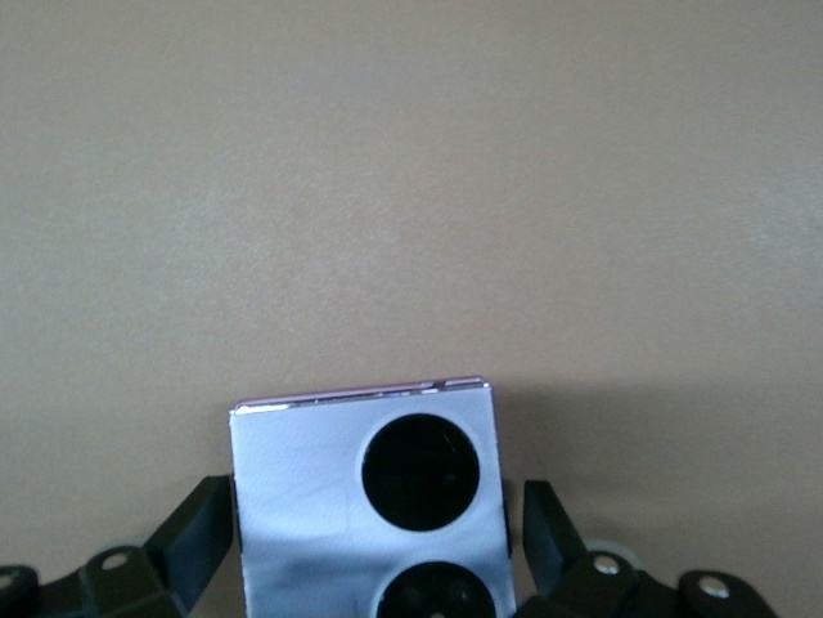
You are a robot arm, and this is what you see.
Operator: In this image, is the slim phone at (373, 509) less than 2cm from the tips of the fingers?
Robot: No
